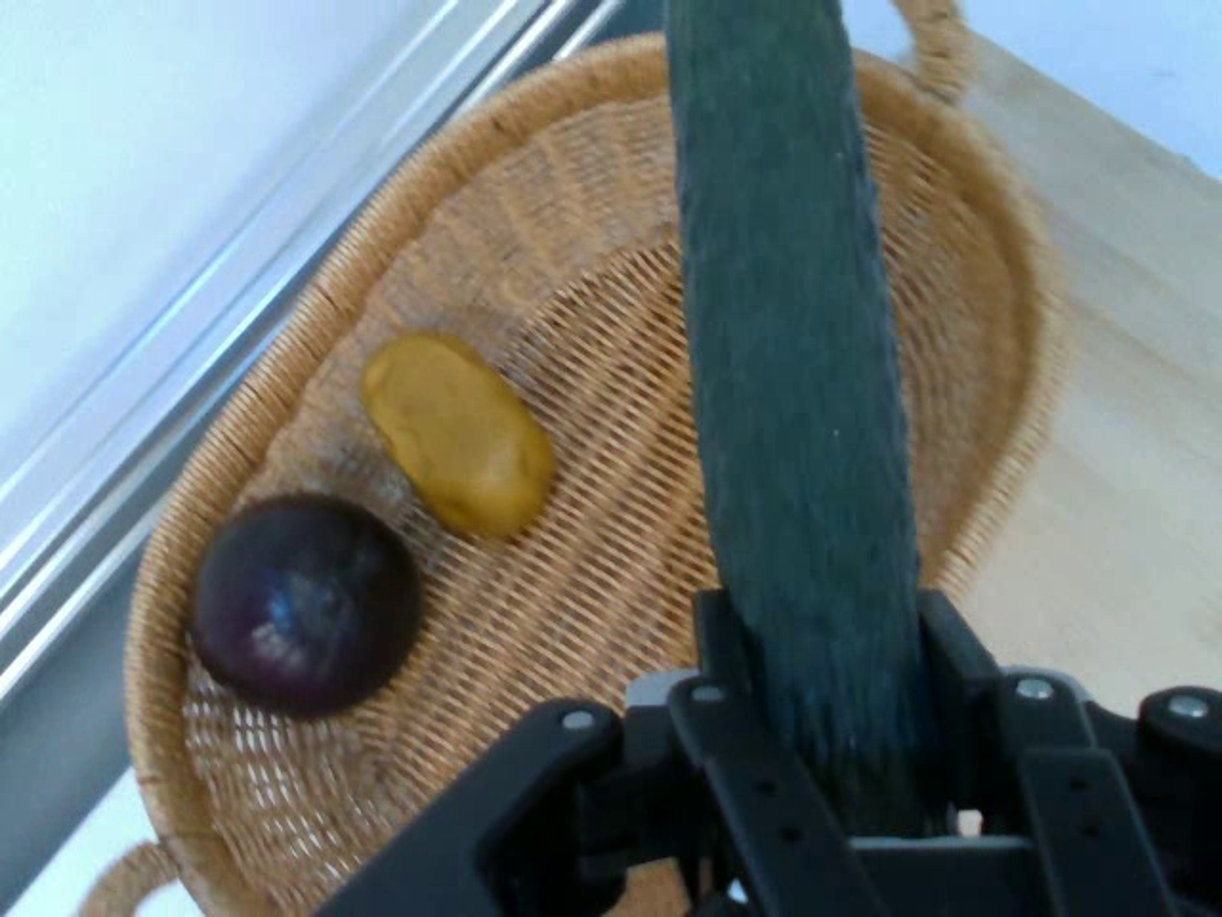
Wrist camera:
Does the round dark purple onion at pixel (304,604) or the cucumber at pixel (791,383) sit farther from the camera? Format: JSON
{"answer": "round dark purple onion"}
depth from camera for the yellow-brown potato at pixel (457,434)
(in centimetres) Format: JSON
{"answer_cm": 41.5}
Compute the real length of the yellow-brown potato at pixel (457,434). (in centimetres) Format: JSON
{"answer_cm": 8.8}
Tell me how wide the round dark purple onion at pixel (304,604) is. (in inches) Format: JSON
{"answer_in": 3.1}
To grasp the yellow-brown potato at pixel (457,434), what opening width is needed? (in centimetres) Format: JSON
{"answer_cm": 4.9}
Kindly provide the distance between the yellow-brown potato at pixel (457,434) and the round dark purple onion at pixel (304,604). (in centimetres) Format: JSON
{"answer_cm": 7.9}
